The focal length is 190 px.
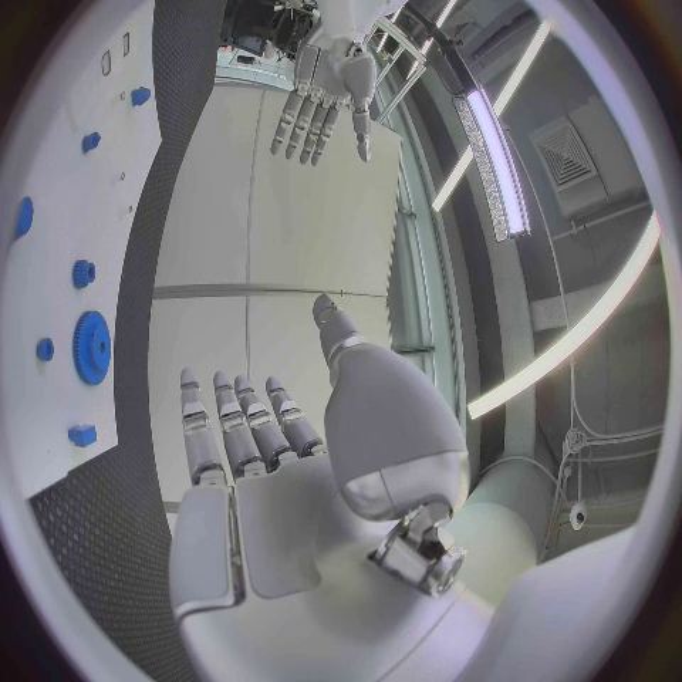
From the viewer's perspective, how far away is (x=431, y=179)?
1804 mm

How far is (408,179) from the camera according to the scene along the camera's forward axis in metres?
2.017

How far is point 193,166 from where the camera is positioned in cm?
68.0

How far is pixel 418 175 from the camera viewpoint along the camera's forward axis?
1.923 m

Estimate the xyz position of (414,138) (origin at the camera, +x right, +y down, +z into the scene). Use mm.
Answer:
(1045, -2121, 1849)

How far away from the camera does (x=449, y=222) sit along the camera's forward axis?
1814 mm

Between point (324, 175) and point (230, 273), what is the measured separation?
0.691 meters

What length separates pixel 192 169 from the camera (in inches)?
26.79

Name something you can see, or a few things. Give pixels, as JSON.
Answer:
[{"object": "board", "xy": [57, 158]}, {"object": "gear", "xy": [91, 345]}]

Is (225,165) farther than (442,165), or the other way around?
(442,165)

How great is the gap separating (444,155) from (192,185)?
8.556 ft

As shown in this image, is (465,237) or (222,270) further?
(465,237)

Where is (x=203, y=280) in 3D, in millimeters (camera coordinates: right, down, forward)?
(-610, -227, 765)

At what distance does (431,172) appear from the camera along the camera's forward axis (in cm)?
179.2

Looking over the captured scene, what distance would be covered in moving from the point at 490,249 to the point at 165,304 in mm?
2764

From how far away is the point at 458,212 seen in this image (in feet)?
6.054

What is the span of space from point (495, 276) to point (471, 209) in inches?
27.08
